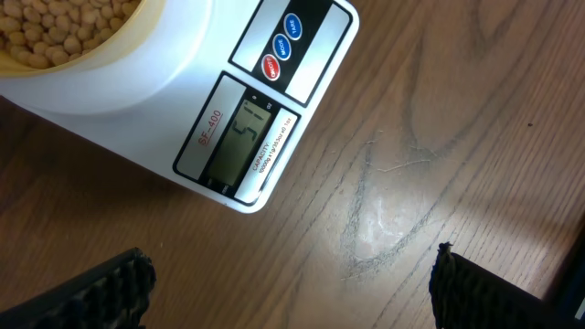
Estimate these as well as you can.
<question>How much farther forward along the gripper's axis is the display than the fingertips in inches?</question>
<answer>4.2</answer>
<question>Sideways distance, fingertips to the display in inches? Count right as positive.</question>
<answer>-1.1</answer>
